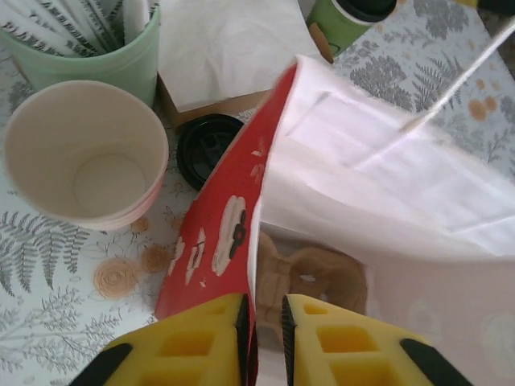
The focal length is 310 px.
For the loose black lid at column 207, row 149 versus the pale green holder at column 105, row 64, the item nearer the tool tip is the pale green holder.
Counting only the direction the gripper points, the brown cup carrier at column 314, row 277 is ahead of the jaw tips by 20.2 centimetres.
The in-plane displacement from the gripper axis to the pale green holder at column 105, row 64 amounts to 10.4 centimetres to the left and 5.9 centimetres up.
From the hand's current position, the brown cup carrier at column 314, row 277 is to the right.
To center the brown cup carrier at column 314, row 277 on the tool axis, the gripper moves 5.7 centimetres to the right and 16.4 centimetres down.
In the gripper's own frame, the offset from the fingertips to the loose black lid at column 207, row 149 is 6.2 centimetres to the left, 3.6 centimetres down and 26.7 centimetres forward.
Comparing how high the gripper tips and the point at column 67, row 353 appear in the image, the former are higher.
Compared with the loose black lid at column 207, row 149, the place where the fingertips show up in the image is lower.
